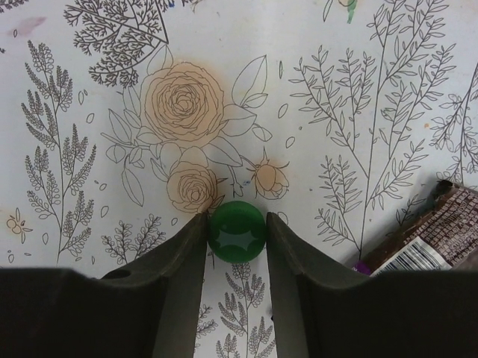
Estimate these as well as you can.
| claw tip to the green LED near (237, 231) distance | 0.01 metres |
